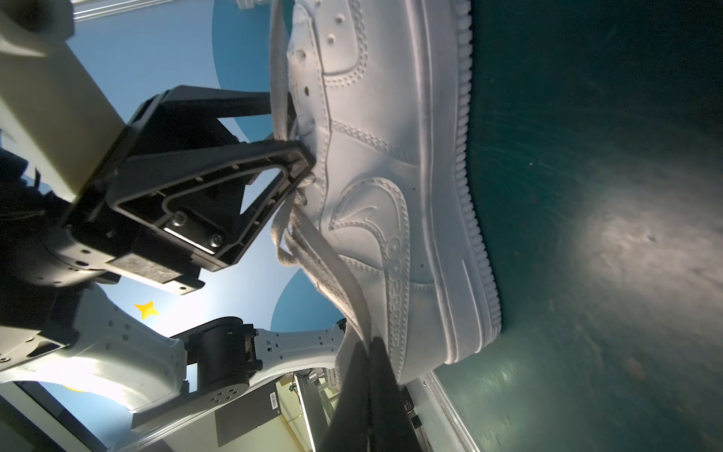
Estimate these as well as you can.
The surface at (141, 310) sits 71.7 cm from the camera.
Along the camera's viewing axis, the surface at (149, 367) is 29.4 cm out.
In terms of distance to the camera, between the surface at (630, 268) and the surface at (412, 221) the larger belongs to the surface at (412, 221).
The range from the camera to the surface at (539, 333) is 13.2 cm.
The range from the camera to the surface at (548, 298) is 11.7 cm.
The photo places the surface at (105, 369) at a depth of 25.6 cm.
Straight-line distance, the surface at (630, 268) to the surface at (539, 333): 6.7 cm.
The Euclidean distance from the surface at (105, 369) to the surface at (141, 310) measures 60.5 cm.
